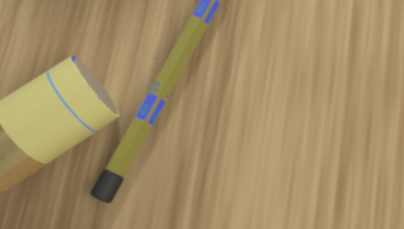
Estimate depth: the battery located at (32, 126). ~8.3 inches
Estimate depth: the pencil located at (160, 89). ~8.9 inches
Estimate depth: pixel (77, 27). ~10.2 inches
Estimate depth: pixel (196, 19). ~9.2 inches
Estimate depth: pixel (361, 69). ~8.4 inches
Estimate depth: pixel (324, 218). ~7.7 inches
